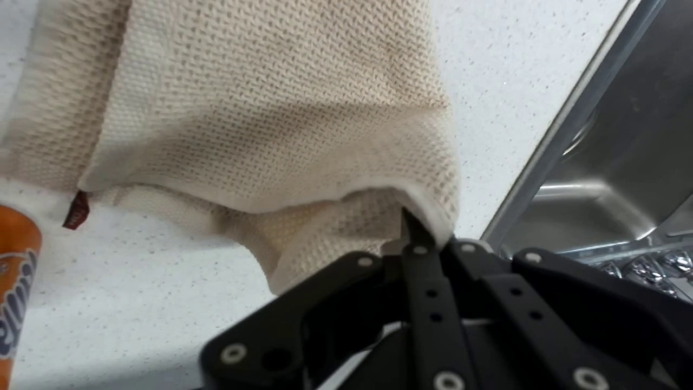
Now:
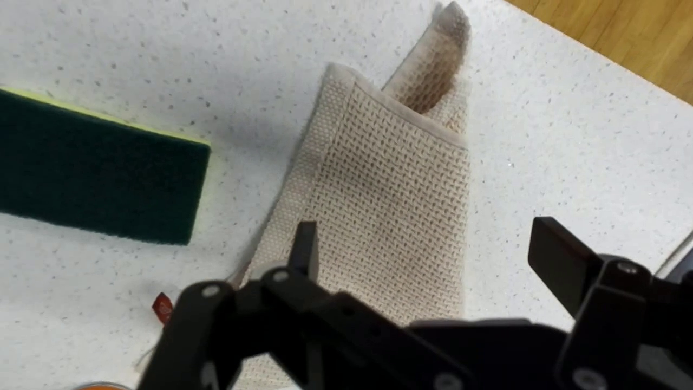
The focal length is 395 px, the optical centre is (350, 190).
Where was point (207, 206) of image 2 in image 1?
out of view
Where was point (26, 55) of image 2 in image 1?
out of view
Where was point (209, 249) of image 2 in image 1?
out of view
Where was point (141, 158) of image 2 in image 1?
out of view
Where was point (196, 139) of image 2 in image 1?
out of view
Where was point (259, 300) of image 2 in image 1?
on the gripper
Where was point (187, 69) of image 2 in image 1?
out of view
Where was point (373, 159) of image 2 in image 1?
out of view
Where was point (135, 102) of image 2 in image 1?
out of view
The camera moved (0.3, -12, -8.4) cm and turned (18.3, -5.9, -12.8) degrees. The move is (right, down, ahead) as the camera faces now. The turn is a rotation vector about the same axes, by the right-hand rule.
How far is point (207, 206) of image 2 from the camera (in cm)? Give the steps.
Match in image 1: out of view, so can't triangulate
Depth ≈ 25.9 cm
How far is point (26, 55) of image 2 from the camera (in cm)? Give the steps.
Match in image 1: out of view, so can't triangulate
Depth ≈ 20.5 cm
